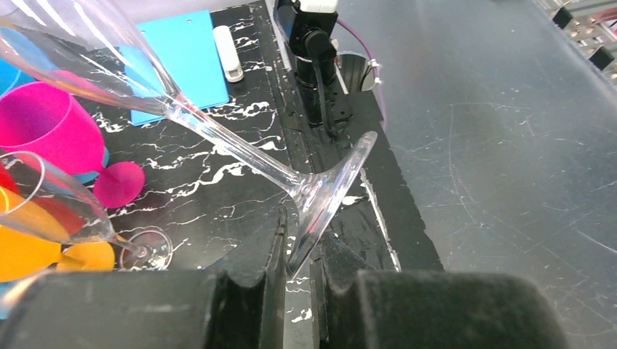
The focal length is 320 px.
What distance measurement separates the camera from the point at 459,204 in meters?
0.421

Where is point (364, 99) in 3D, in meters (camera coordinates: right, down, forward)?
(0.100, -0.127, 0.508)

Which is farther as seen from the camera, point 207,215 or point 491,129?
point 491,129

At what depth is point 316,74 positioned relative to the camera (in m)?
0.471

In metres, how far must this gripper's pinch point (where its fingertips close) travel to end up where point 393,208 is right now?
0.297

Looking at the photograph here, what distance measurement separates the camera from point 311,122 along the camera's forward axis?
489mm

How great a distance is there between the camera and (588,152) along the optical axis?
1.481 ft

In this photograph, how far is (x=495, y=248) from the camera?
39.2cm

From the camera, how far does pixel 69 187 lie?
0.812 feet

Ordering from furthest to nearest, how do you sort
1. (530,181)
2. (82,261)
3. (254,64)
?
(254,64) > (530,181) > (82,261)

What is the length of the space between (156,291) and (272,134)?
1.515 ft

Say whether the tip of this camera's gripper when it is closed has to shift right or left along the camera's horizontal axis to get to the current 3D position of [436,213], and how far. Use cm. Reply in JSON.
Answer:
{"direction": "right", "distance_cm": 18.0}

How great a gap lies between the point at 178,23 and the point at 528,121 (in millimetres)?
631

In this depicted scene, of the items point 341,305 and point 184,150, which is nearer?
point 341,305

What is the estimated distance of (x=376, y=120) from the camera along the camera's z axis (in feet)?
1.600

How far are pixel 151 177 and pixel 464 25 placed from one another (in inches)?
24.03

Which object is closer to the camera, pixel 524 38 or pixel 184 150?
pixel 184 150

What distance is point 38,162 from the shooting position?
233 millimetres

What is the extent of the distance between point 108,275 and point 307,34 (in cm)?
42.8

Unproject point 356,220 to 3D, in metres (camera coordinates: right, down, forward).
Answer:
(0.072, 0.057, 0.418)

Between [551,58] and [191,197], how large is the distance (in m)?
0.640

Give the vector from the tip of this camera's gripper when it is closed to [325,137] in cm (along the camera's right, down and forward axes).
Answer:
(3.7, -7.8, 33.2)

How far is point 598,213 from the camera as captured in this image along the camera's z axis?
1.342ft

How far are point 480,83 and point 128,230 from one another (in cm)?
58.5

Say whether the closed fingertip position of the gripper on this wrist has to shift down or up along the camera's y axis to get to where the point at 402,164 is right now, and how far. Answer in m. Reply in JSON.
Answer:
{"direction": "up", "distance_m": 0.036}

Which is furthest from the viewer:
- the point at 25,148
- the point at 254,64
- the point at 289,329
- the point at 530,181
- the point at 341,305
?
the point at 254,64

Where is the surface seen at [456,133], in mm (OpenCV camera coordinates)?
(233, -67, 474)
